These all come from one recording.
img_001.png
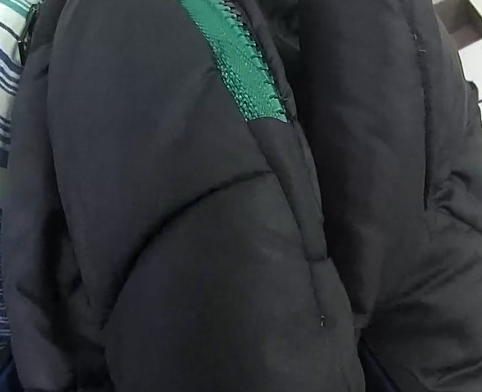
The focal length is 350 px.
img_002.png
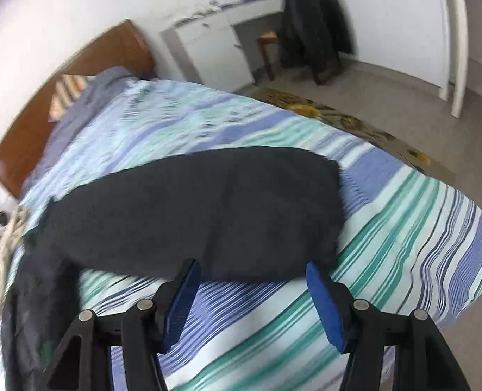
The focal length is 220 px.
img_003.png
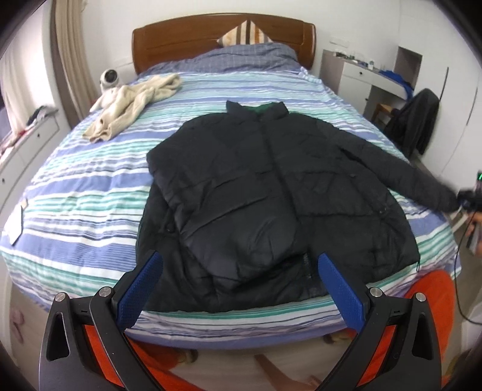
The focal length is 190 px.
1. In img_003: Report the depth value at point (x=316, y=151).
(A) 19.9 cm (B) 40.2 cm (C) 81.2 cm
B
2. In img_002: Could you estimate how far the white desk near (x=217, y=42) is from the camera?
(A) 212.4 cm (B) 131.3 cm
B
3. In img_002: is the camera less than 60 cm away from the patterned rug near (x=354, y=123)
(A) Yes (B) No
B
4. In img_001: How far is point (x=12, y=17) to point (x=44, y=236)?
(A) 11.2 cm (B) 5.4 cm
A
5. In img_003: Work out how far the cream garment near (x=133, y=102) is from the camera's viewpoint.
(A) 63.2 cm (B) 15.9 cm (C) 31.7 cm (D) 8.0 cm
A
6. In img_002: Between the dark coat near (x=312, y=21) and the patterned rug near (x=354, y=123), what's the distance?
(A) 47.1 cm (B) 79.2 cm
B
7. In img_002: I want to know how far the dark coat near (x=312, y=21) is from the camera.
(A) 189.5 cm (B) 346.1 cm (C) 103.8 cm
C
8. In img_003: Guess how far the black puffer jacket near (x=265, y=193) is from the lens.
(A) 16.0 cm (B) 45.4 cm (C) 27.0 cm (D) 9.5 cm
C
